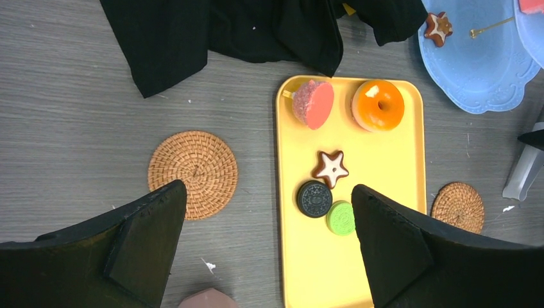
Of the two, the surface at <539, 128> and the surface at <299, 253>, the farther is the surface at <539, 128>.
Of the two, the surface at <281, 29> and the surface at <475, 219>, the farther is the surface at <475, 219>.
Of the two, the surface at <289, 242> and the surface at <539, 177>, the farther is the surface at <539, 177>.
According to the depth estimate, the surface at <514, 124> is forty-seven centimetres from the camera.
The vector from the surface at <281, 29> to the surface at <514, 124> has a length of forty-five centimetres.
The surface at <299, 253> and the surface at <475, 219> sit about thirty centimetres from each other.
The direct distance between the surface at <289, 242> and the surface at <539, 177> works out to forty-nine centimetres.
